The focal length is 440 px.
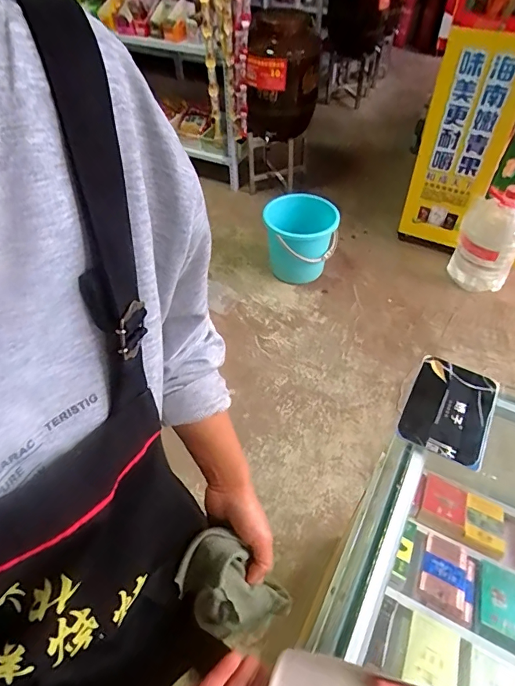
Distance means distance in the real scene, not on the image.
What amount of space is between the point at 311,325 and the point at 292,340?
11.3 centimetres

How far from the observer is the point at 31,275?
7.76 inches

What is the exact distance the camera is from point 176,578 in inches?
17.84

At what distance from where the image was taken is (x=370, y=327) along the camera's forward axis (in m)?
1.84

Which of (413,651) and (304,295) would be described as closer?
(413,651)

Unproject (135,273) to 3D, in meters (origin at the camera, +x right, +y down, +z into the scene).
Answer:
(-0.070, -0.040, 0.251)

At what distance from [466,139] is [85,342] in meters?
1.86

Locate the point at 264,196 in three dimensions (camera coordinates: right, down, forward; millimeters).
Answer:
(36, -783, 2339)

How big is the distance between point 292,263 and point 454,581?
4.631 ft

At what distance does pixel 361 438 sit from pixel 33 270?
1.43m

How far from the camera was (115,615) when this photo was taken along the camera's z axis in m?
0.32

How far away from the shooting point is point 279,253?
1.84m

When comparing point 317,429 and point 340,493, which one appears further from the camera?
point 317,429

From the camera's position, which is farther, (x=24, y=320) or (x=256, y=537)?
(x=256, y=537)

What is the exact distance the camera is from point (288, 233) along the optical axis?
179.6 cm

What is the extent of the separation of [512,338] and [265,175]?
4.771 feet

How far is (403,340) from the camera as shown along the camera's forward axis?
1.78m

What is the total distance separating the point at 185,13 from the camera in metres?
1.81

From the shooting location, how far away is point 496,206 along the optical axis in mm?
1756

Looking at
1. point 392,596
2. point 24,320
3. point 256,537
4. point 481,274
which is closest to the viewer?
point 24,320

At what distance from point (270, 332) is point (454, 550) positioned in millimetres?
1234

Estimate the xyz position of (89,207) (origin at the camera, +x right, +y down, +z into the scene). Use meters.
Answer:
(-0.082, -0.066, 0.213)

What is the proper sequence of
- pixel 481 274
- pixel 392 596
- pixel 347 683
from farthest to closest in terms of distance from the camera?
pixel 481 274 > pixel 392 596 > pixel 347 683
